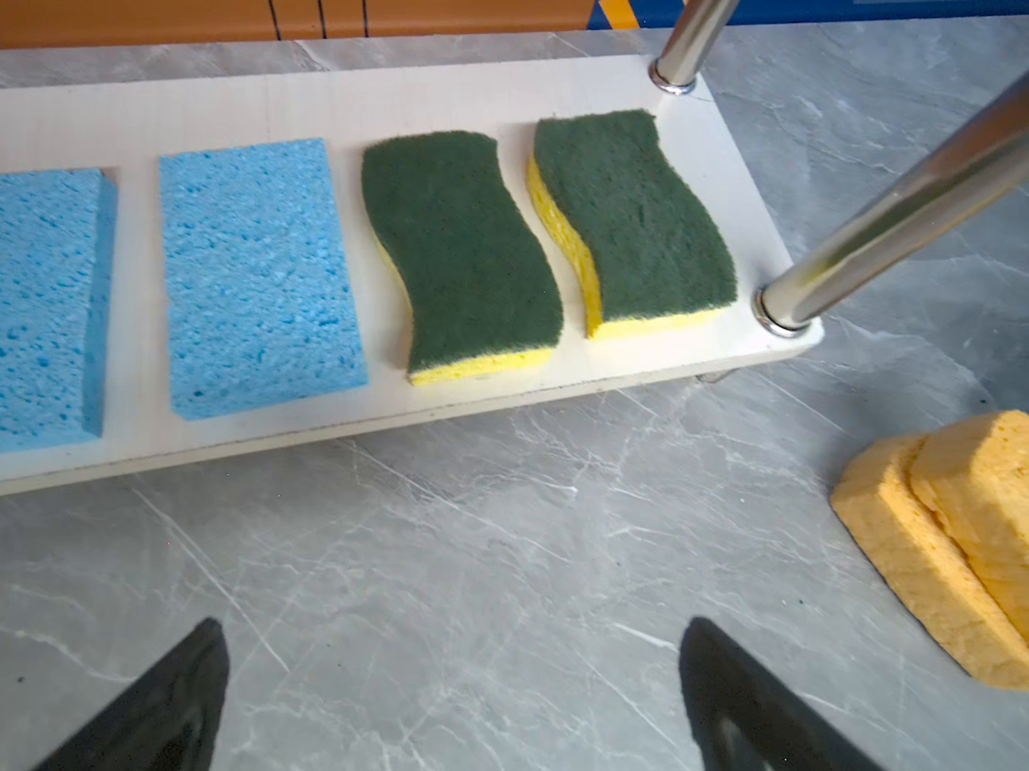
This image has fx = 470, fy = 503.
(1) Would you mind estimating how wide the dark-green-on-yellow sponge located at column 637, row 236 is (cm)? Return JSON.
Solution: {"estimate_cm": 6.8}
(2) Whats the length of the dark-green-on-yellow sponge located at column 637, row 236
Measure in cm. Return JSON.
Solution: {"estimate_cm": 11.2}
